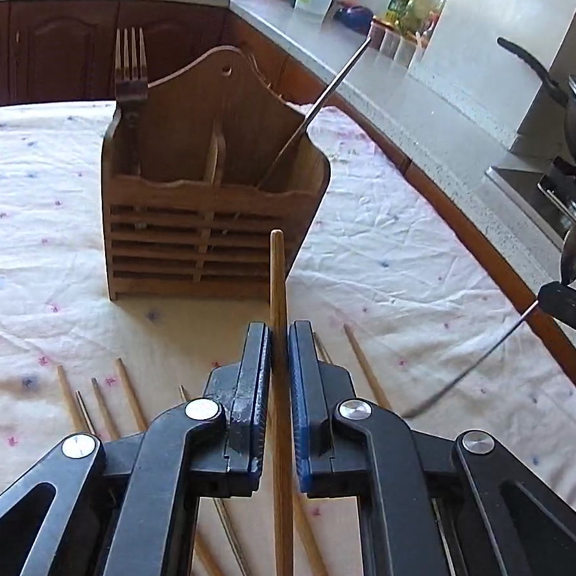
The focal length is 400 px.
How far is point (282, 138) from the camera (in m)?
0.300
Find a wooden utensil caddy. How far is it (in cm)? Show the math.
Location: (187, 220)
Edges: (102, 173), (329, 172)
Apparent size = √((329 − 102)² + (173 − 172)²) = 227 px
Physical size ≈ 14.7 cm
Distance = focal length × physical size ÷ apparent size = 400 × 14.7 ÷ 227 = 25.9 cm
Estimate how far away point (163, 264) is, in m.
0.285
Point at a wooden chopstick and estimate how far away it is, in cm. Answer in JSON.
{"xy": [367, 370], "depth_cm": 31.1}
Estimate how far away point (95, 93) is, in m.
1.204
